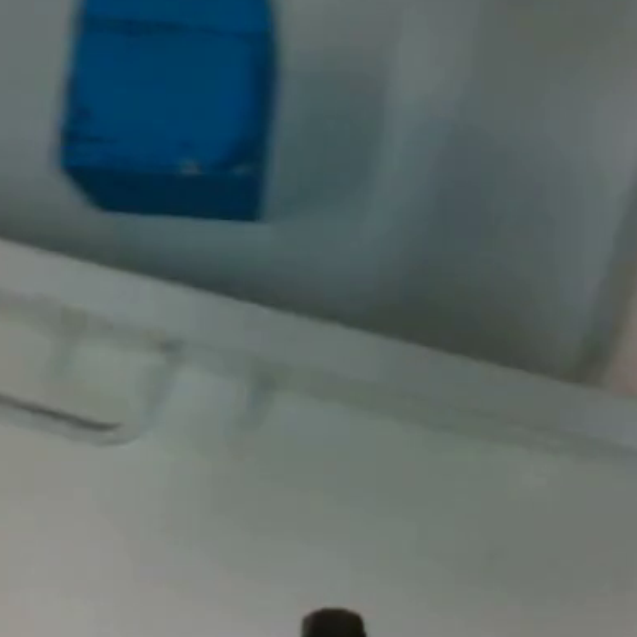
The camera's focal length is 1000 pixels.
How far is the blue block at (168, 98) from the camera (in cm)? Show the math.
Actual size ≈ 5.3 cm
Edges: (65, 91), (271, 106)
Size in pixels = √((271 − 65)² + (106 − 91)²) = 207 px
Depth = focal length × actual size ÷ size in pixels = 1000 × 5.3 ÷ 207 = 25.6 cm
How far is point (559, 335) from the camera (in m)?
0.309
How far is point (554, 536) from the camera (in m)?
0.300
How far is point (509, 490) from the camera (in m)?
0.302
